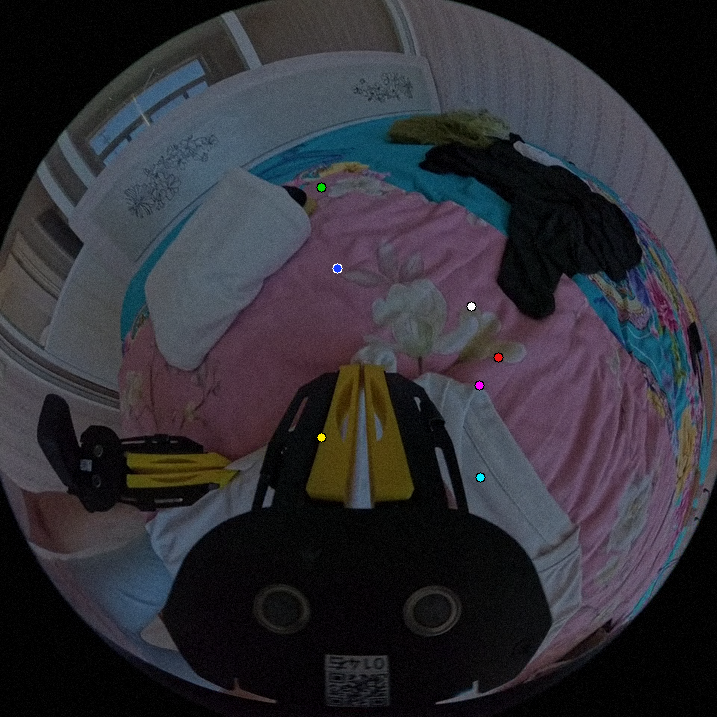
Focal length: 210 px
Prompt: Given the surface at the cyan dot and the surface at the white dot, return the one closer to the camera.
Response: Of the surface at the cyan dot and the surface at the white dot, nearest the camera position is the surface at the cyan dot.

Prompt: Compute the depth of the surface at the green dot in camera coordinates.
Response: The surface at the green dot is at a depth of 42.5 cm.

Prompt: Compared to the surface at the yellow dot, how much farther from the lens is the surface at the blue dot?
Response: The depth gap between the surface at the yellow dot and the farther surface at the blue dot is 22.9 cm.

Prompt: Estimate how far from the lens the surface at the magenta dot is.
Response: The camera sees the surface at the magenta dot at a depth of 20.3 cm.

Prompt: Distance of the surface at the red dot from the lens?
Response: The z-distance from the camera to the surface at the red dot is 21.6 cm.

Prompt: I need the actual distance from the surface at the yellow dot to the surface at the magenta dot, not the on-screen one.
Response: The 3D distance between the surface at the yellow dot and the surface at the magenta dot comes to 19.0 cm.

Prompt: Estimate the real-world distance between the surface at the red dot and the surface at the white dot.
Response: The straight-line distance between the surface at the red dot and the surface at the white dot is 7.6 cm.

